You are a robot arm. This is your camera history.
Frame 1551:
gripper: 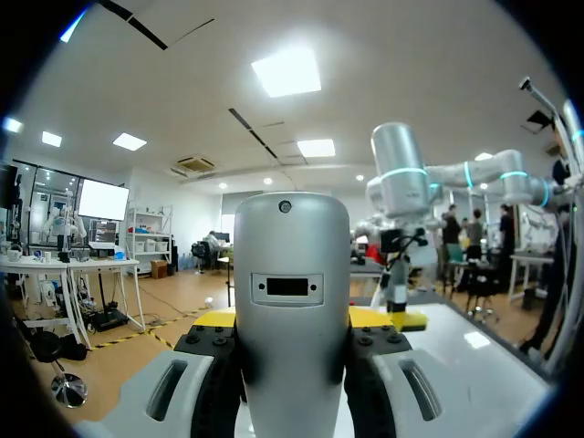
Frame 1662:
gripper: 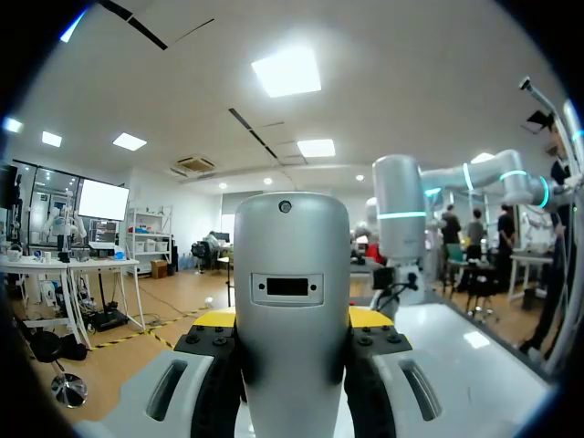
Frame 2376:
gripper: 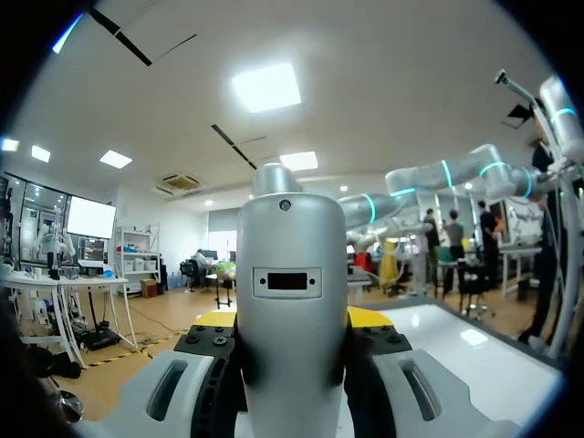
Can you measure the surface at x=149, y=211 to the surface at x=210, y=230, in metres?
About 2.12 metres
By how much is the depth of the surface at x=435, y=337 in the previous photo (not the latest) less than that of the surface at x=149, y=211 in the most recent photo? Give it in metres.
3.52 metres
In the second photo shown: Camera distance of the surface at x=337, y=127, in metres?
About 2.57 metres
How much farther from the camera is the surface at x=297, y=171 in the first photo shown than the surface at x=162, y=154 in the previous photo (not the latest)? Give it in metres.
1.22 metres
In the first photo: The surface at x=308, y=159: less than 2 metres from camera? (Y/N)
N
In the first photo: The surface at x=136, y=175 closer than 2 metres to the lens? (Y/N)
N
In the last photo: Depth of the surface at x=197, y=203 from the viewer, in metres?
About 4.90 metres
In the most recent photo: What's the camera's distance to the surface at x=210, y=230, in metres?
About 5.62 metres
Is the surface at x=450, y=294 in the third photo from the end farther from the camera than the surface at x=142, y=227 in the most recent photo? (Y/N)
N
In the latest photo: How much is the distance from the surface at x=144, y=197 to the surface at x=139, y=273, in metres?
About 1.90 metres
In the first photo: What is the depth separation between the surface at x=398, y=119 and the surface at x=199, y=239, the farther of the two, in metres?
About 3.04 metres
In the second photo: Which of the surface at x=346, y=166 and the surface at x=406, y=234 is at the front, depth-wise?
The surface at x=406, y=234
